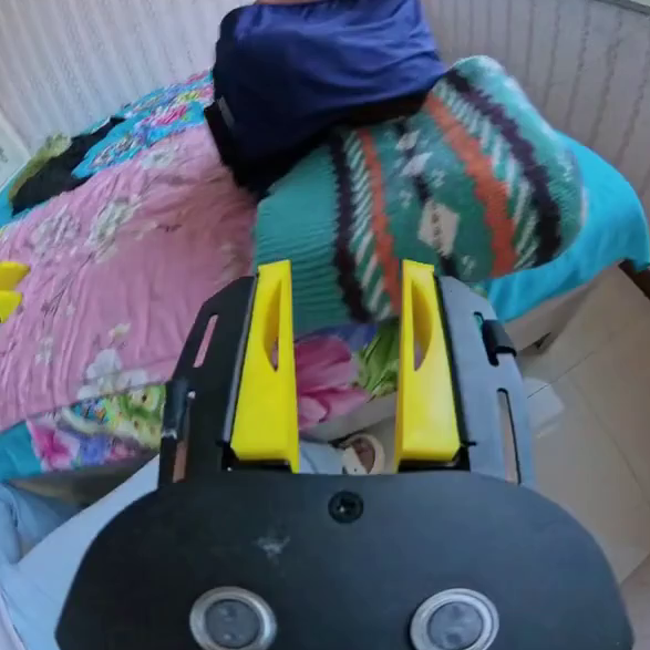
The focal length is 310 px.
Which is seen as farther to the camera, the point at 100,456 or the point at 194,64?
the point at 194,64

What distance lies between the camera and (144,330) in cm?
40.2

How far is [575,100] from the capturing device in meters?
0.736

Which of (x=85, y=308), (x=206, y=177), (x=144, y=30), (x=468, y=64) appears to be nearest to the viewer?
(x=468, y=64)

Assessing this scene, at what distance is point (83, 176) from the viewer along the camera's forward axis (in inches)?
31.78

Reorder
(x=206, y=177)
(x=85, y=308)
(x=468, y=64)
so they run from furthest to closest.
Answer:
(x=206, y=177)
(x=85, y=308)
(x=468, y=64)

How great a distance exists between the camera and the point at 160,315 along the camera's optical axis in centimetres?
41.1

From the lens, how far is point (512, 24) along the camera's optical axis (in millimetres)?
754

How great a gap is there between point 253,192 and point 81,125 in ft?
6.346

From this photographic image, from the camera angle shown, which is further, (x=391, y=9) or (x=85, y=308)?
(x=85, y=308)

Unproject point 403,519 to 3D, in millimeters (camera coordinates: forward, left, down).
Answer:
(48, -13, 34)

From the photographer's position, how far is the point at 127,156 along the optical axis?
815 mm

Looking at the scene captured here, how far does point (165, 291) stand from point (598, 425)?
103.5cm

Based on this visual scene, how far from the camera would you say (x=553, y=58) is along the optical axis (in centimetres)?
70.0

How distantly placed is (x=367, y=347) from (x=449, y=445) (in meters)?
0.301

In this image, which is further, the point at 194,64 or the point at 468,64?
the point at 194,64

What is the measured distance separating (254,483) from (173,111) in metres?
1.410

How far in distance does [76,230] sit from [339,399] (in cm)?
74.8

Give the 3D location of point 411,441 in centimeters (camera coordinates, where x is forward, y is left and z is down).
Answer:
(6.6, -1.8, 2.6)

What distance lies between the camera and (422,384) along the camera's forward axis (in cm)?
7.5

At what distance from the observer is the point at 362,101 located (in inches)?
12.85

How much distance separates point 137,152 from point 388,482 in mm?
1144

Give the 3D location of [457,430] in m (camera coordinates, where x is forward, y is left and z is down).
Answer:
(0.066, -0.030, 0.025)
